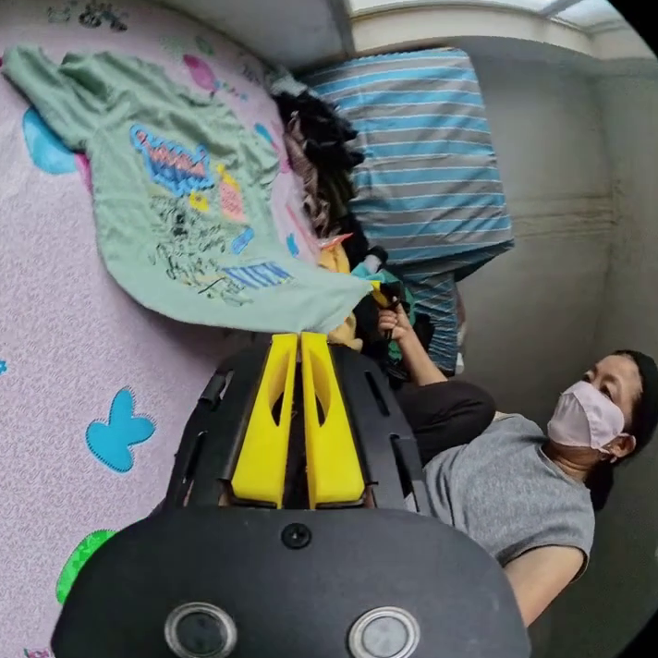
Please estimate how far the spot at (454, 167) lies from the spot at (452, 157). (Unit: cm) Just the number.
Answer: 6
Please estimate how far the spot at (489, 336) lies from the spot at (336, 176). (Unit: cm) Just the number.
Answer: 222
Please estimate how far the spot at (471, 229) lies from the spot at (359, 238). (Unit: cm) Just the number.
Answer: 67
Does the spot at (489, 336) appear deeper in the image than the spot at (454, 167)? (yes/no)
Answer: Yes
